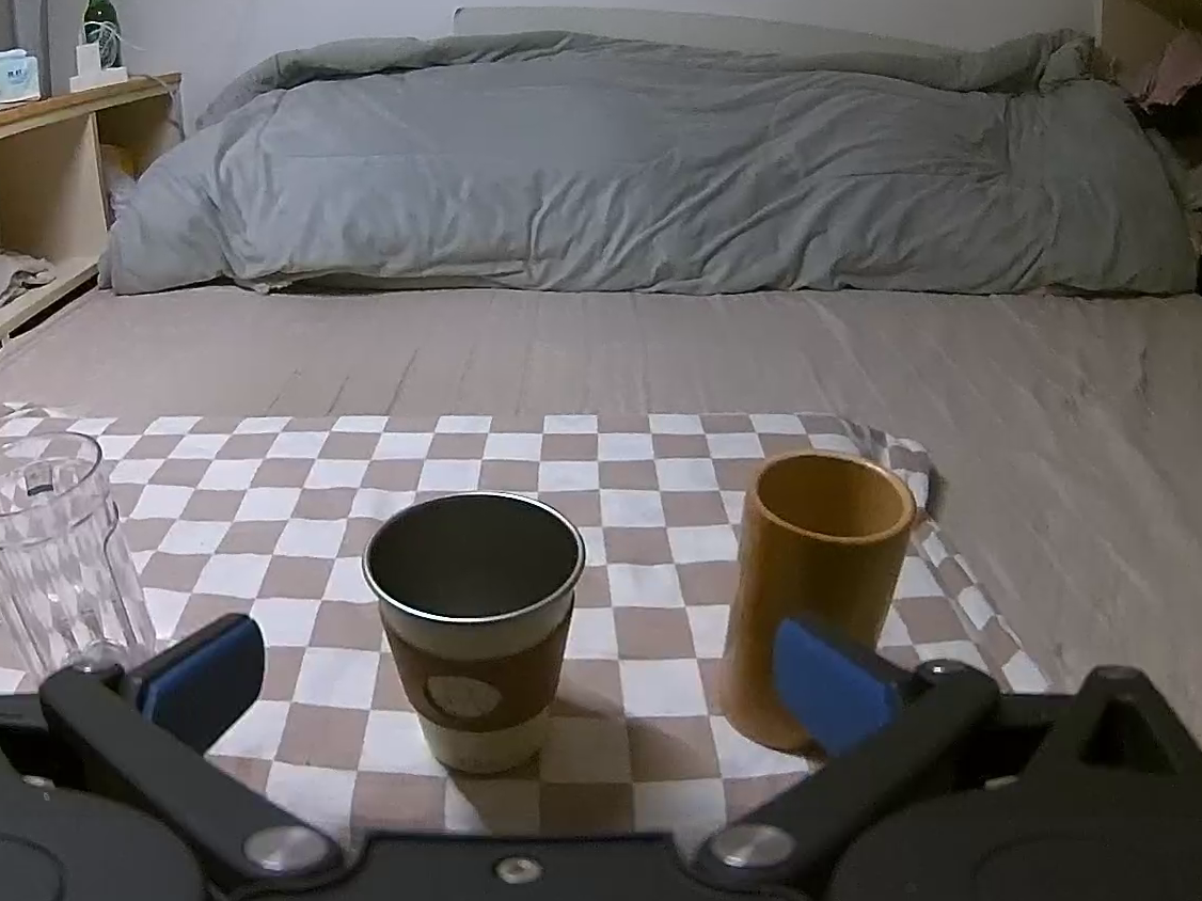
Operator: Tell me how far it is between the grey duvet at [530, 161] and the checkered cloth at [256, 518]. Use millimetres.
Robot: 804 millimetres.
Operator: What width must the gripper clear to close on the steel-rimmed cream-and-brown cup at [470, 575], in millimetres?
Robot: 70 millimetres.
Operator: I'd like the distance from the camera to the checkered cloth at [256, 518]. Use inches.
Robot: 19.6 inches.
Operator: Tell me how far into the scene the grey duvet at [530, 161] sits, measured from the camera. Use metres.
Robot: 1.139 metres.
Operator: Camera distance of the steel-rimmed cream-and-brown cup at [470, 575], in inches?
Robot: 13.1 inches.
